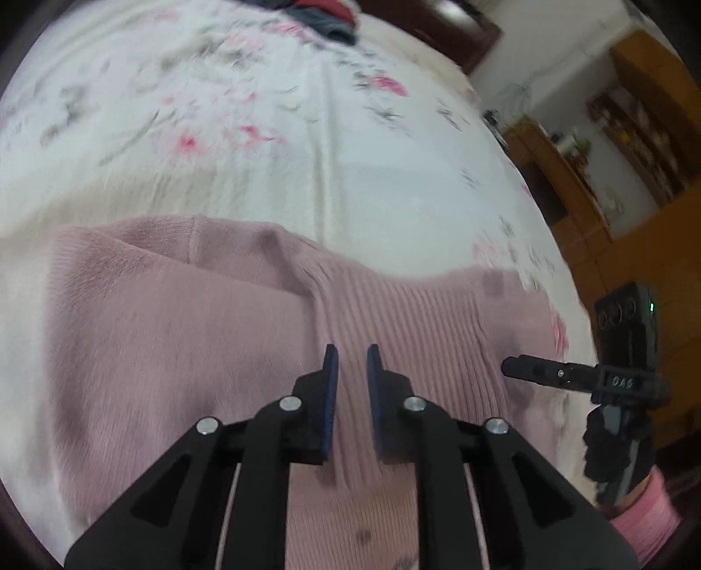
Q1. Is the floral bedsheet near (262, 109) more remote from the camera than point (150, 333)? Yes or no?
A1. Yes

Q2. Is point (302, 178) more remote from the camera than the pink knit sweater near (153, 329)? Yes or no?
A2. Yes

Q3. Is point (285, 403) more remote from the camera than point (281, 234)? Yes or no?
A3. No

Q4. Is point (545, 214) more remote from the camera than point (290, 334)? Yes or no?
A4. Yes

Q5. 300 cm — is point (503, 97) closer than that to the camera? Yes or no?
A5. Yes

